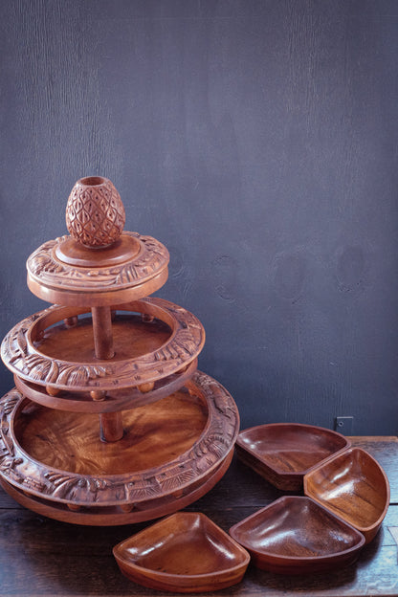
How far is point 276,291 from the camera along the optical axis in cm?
174

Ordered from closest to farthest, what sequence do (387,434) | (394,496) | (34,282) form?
(34,282), (394,496), (387,434)

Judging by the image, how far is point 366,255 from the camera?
1711mm

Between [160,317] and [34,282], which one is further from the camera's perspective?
[160,317]

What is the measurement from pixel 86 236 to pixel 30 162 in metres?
0.53

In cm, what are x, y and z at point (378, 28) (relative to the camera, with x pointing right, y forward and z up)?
(47, 146, 70)

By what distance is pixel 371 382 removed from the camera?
74.3 inches

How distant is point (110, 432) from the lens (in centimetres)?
133

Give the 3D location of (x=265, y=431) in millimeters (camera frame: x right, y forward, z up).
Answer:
(185, 1559, -369)

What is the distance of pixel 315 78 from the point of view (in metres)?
1.50

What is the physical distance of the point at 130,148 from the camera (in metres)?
1.54

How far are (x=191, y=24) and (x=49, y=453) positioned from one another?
1.12 m

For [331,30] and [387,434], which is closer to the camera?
[331,30]

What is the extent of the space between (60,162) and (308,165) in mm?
696

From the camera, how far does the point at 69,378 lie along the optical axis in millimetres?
1140

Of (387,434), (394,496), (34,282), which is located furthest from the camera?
(387,434)

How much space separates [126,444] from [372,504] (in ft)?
2.01

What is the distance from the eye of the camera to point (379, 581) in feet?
3.81

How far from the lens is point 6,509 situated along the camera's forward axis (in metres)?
1.32

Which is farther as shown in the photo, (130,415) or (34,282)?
(130,415)

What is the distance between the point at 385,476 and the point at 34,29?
1.43m

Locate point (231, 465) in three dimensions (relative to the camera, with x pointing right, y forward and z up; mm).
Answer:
(85, 1479, -441)

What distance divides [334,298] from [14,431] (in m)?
1.01
